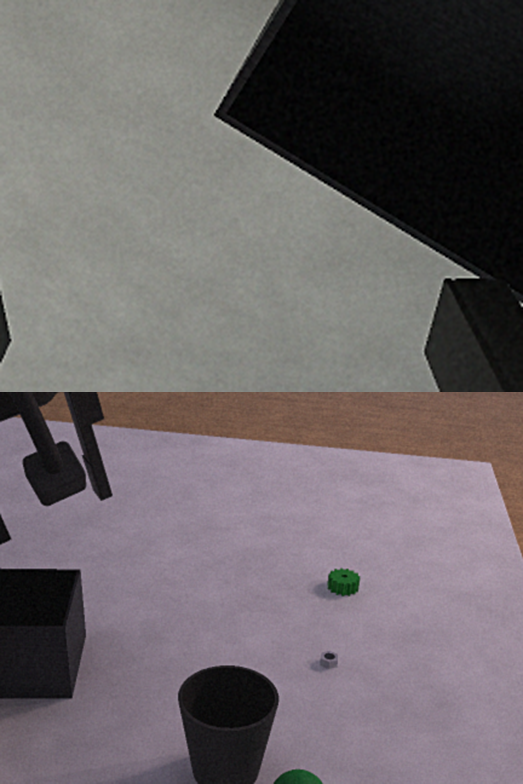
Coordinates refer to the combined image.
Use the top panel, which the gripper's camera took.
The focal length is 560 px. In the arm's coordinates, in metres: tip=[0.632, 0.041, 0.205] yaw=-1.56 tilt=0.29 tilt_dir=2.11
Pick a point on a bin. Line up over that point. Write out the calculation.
Bin: pixel (503, 48)
Going straight down, the gripper lands at: (314, 44)
Gap right in the image ~ 0.063 m
Gap up in the image ~ 0.008 m
Image right, in the arm's axes = (cos(yaw), sin(yaw)) = (cos(-1.56), sin(-1.56)) = (0.011, -1.000)
Image up, in the arm's axes = (-sin(yaw), cos(yaw)) = (1.000, 0.011)
Move = gap right * image right + gap up * image up = 0.063 * (0.011, -1.000) + 0.008 * (1.000, 0.011) = (0.009, -0.063) m
New position = tip + move = (0.632, 0.041) + (0.009, -0.063) = (0.641, -0.022) m
Distance to move = sqrt(0.009**2 + (-0.063)**2) = 0.064 m
Lined up already (within 0.02 m)? 0.064 >= 0.02, so no
